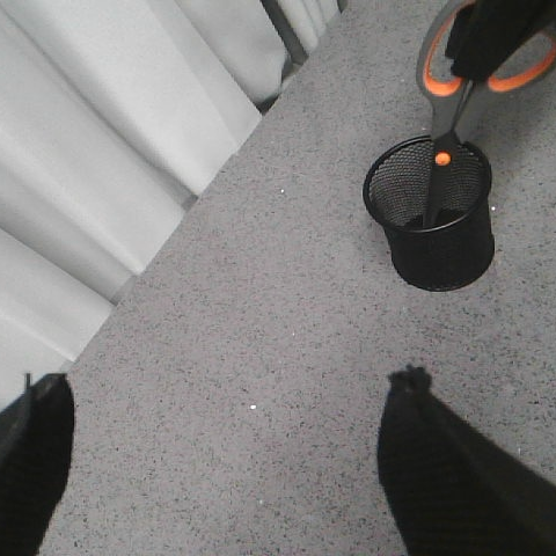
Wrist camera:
How far is the scissors displaced sideways from the gripper fingers?
=> Right by 147 millimeters.
Report the distance the scissors lies ahead of the fingertips along the gripper's heading.
=> 271 millimeters.
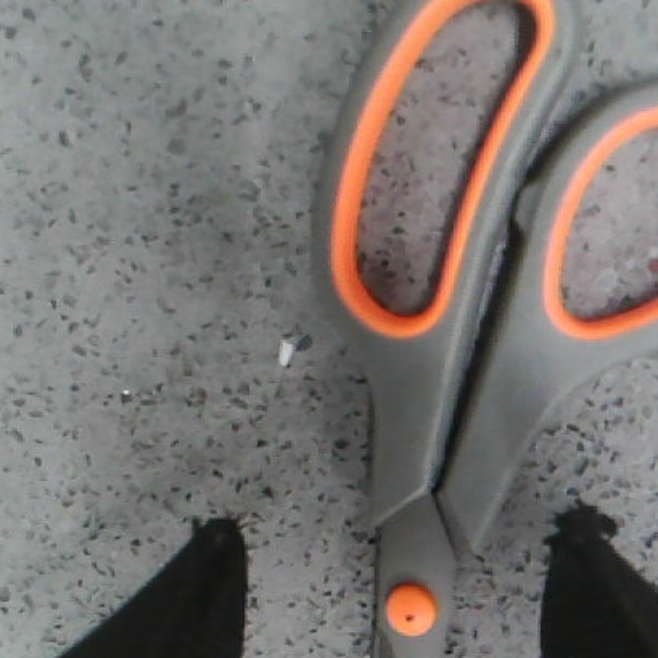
How far is the scissors displaced sideways from the gripper fingers?
=> Right by 14 millimeters.
Report the distance the scissors lies ahead of the fingertips along the gripper's heading.
=> 38 millimeters.
